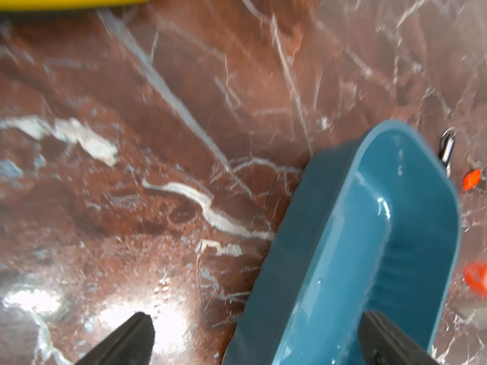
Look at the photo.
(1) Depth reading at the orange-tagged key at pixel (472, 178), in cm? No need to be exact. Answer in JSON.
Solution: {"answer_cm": 36}
